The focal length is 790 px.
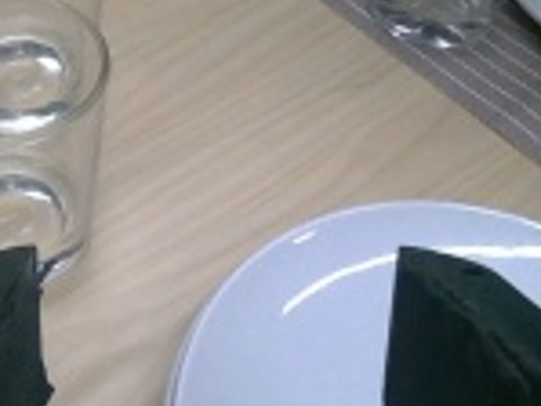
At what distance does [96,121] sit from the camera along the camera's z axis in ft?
0.800

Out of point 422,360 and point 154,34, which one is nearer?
point 422,360

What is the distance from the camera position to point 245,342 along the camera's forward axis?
0.878ft

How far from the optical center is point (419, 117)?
385mm

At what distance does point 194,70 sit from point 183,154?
56 millimetres

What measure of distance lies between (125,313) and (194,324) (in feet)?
0.119

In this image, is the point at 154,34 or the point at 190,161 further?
the point at 154,34

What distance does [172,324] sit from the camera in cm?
28.6

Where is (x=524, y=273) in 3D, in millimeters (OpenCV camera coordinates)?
(95, 28, 315)

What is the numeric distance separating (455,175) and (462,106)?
0.155ft

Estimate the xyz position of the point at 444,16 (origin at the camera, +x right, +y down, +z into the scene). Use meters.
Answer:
(0.083, -0.090, 0.411)

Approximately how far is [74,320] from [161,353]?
34mm

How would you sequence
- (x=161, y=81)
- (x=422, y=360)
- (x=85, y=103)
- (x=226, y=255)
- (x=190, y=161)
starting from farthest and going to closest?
(x=161, y=81) > (x=190, y=161) > (x=226, y=255) > (x=85, y=103) > (x=422, y=360)

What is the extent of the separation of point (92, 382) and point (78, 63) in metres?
0.109

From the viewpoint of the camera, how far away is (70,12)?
0.848 feet

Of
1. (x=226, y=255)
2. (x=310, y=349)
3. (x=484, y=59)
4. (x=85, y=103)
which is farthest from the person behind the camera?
(x=484, y=59)

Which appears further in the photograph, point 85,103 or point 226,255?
point 226,255

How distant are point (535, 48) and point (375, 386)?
0.768ft

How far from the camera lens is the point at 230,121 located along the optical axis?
14.23 inches

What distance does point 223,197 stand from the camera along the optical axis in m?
0.330

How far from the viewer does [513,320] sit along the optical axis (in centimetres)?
8.7

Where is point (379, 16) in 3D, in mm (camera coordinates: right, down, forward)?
(54, -95, 428)

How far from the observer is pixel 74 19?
258 mm
